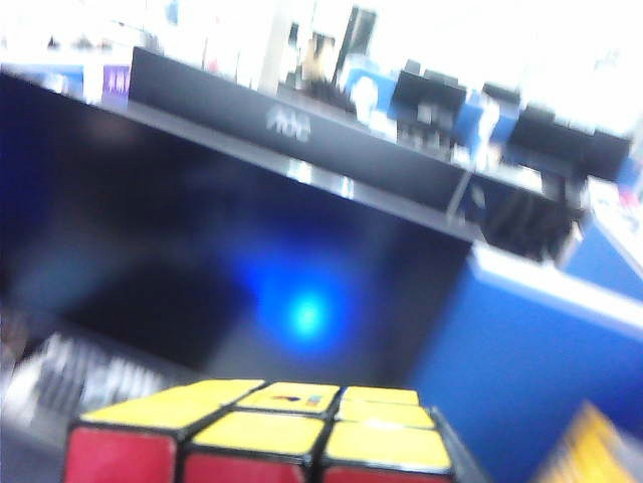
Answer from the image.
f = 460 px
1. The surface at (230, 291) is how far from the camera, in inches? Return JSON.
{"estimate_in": 23.0}
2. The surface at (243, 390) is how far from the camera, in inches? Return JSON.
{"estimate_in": 3.8}
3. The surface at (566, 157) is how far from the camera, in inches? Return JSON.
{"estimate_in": 117.4}
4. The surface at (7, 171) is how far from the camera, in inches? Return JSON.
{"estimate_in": 23.3}
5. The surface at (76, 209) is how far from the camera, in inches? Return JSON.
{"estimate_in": 23.3}
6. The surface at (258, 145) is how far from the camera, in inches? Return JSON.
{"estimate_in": 32.5}
